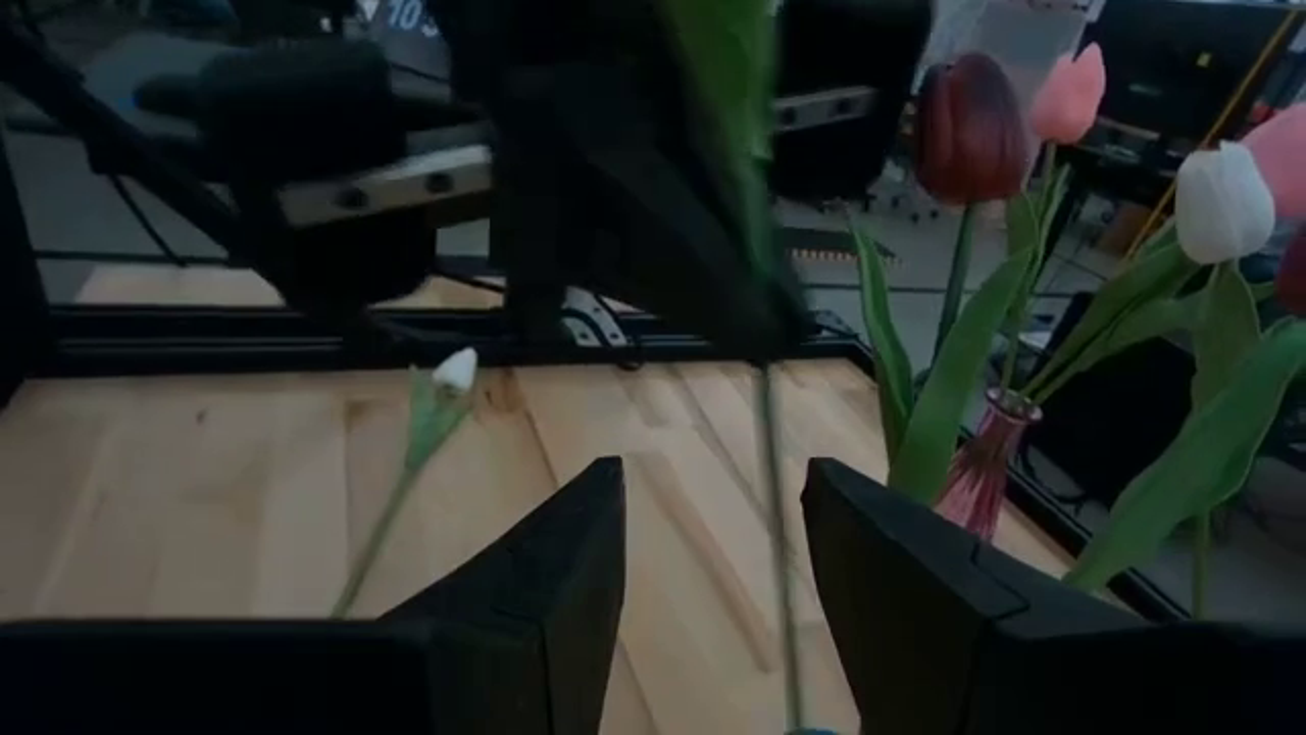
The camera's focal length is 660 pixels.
If the leaf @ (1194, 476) were pushed directly toward the centre of the photo, which way would it move in the image, left or right?
Answer: Left
Which side edge, left or right, would the leaf leave the frame through if it took the shortest horizontal path out?
Answer: Right
